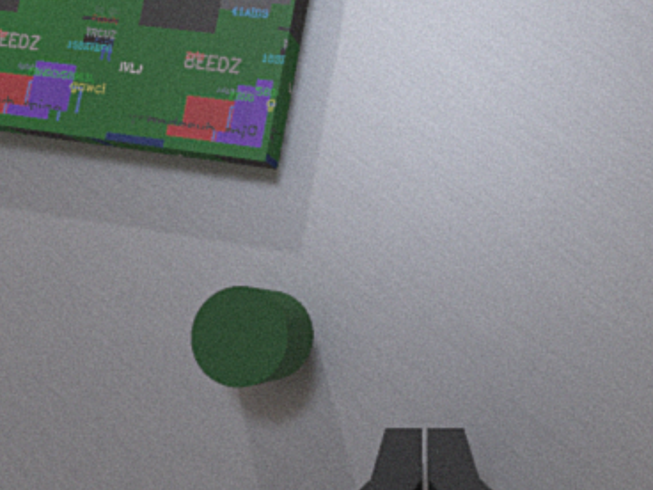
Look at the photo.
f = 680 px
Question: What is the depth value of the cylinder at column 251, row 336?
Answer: approx. 17.4 cm

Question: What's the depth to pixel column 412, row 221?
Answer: approx. 19.0 cm

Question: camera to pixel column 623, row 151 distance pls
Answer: approx. 17.7 cm

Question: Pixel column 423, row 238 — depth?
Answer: approx. 18.8 cm

